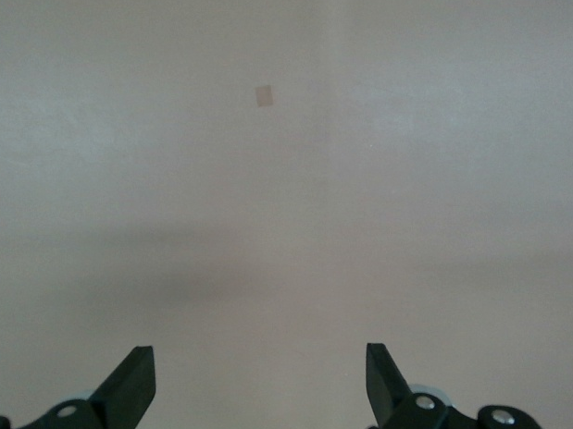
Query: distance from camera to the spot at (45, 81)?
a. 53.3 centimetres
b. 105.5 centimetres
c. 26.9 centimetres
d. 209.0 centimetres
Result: a
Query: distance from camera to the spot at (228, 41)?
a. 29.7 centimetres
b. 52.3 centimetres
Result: b
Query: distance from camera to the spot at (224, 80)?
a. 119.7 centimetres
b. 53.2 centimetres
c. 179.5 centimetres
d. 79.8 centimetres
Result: b
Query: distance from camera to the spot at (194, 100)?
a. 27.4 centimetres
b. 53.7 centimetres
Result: b
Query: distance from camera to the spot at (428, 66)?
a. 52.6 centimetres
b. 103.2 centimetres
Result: a
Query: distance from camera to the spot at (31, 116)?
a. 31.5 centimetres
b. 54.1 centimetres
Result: b
